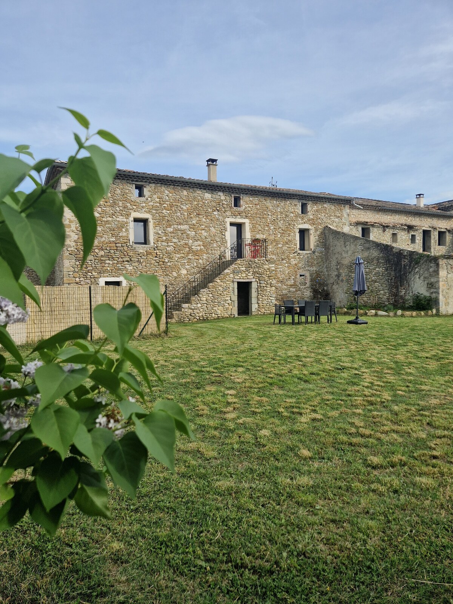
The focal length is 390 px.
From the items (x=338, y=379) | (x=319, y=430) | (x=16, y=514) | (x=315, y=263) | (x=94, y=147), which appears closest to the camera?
(x=94, y=147)

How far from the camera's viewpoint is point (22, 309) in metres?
0.85

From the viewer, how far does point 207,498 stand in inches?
109

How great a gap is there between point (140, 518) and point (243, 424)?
1850 mm

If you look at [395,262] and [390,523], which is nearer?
[390,523]

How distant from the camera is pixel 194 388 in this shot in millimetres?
5746

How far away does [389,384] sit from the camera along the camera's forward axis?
5.80 m

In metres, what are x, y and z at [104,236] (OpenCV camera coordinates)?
(-5.19, -2.79, 16.78)

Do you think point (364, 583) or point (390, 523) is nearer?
point (364, 583)

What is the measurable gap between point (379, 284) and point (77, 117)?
19940 millimetres

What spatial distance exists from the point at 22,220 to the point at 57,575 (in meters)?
2.16

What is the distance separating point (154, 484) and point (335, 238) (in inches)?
770

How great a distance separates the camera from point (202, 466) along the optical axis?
3268mm

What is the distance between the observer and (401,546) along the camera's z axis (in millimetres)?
2232

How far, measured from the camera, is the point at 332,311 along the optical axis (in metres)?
15.1

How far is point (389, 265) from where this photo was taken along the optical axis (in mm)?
18781

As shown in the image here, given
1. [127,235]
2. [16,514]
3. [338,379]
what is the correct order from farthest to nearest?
[127,235]
[338,379]
[16,514]

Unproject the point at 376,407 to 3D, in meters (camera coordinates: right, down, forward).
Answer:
(1.84, 1.29, 4.82)

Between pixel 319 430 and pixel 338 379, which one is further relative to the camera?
pixel 338 379

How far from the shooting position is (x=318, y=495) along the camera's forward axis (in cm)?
279

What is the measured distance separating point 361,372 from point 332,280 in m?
15.3

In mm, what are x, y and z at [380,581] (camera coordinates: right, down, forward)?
(772, 1400, 1972)

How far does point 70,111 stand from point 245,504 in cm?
263
